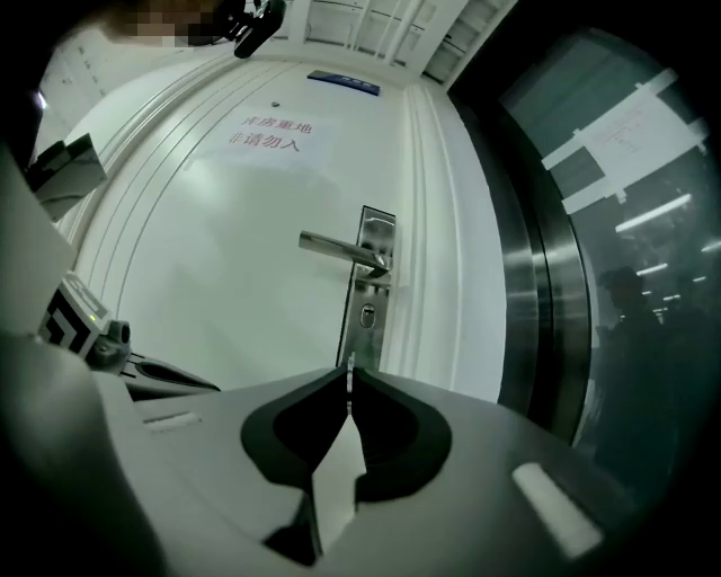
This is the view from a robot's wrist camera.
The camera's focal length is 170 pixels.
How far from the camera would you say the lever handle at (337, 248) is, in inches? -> 8.3
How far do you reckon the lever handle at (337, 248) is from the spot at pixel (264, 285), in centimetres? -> 13.1
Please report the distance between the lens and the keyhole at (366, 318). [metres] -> 0.262
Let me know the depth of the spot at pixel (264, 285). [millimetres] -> 241
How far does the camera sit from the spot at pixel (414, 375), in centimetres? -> 23.6
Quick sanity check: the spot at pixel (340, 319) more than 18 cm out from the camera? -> Yes
